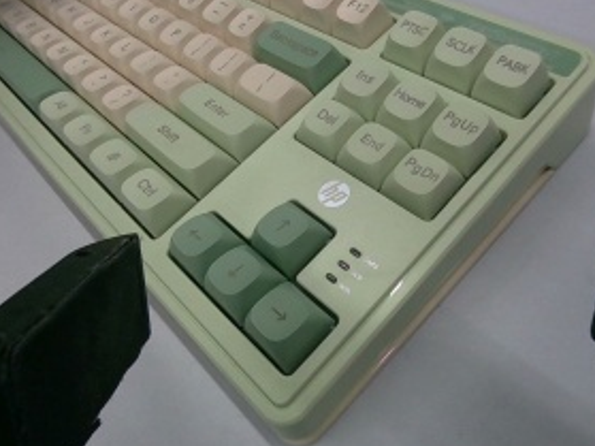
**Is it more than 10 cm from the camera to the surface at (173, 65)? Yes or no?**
Yes

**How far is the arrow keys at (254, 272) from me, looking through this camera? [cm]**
12.8 cm

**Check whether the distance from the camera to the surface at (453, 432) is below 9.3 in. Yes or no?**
Yes

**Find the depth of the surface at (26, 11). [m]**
0.246 m

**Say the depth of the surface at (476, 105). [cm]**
14.3 cm

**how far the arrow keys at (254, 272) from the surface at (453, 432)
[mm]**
67 mm

